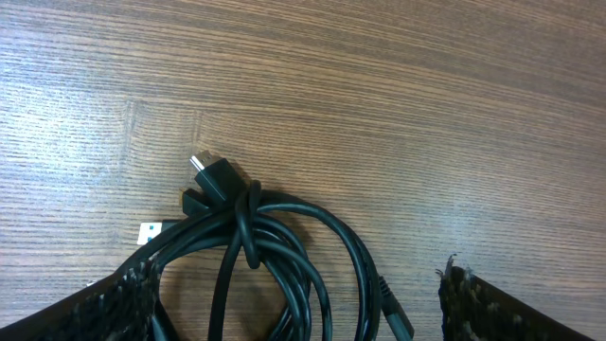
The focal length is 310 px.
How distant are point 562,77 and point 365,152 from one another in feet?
0.58

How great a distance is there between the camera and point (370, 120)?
0.20 metres

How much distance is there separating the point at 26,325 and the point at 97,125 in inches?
5.52

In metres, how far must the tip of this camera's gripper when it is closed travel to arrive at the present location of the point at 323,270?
0.10

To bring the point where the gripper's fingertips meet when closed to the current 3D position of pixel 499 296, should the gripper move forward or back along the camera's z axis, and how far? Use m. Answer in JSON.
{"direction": "back", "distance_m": 0.022}

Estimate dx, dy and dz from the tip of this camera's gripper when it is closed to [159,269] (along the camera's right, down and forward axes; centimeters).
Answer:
(-6.8, 1.3, 5.1)

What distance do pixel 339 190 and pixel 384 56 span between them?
0.10 meters

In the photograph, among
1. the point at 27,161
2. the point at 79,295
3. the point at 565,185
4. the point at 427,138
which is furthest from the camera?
the point at 565,185

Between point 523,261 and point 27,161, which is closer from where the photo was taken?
point 27,161

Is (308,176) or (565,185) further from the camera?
(565,185)

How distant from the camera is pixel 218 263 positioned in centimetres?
18.2

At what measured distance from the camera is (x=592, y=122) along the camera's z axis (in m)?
0.24

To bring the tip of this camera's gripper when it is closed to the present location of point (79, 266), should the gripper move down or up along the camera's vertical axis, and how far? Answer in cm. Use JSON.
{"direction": "down", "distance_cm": 1.8}

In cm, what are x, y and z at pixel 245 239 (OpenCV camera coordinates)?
(-2.6, 3.1, 13.9)

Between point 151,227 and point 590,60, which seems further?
point 590,60

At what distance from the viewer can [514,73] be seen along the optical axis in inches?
9.01

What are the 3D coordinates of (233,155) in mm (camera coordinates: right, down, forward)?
(-42, -9, 185)

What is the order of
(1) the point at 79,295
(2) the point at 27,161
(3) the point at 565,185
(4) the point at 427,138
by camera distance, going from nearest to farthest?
(1) the point at 79,295 → (2) the point at 27,161 → (4) the point at 427,138 → (3) the point at 565,185

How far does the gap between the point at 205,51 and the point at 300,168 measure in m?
0.09

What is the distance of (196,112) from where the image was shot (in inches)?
7.13

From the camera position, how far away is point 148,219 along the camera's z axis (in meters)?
0.17

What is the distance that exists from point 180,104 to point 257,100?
0.04 m

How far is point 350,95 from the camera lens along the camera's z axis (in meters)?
0.20

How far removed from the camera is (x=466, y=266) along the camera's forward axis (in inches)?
8.54

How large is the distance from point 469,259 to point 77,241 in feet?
0.82

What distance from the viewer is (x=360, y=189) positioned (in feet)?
0.66

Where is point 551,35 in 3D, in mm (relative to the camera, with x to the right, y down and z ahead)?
(193, -106, 237)
